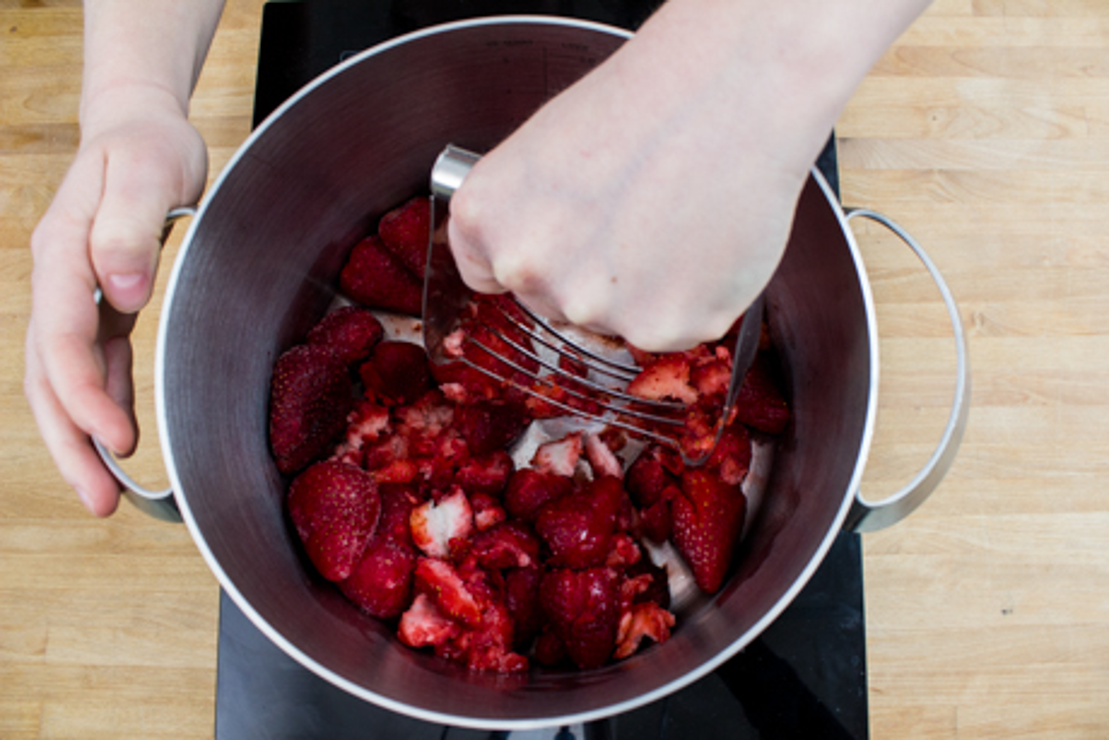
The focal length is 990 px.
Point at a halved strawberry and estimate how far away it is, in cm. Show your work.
Location: (307, 406)
Endpoints: (292, 471), (319, 348)
Apparent size = sqrt((319 - 292)^2 + (471 - 348)^2) = 126 px
True size ≈ 5.2 cm
Depth = focal length * true size / apparent size = 990 * 5.2 / 126 = 40.9 cm
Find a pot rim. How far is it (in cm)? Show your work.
Location: (358, 688)
Endpoints: (191, 232), (784, 608)
Apparent size = sqrt((784 - 191)^2 + (608 - 232)^2) = 702 px
True size ≈ 23.5 cm
Depth = focal length * true size / apparent size = 990 * 23.5 / 702 = 33.1 cm
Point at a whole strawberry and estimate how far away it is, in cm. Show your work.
Location: (386, 560)
Endpoints: (374, 615), (401, 485)
Apparent size = sqrt((401 - 374)^2 + (615 - 485)^2) = 133 px
True size ≈ 5.3 cm
Depth = focal length * true size / apparent size = 990 * 5.3 / 133 = 39.5 cm
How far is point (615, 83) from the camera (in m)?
0.261
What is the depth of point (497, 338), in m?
0.425
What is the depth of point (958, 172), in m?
0.502
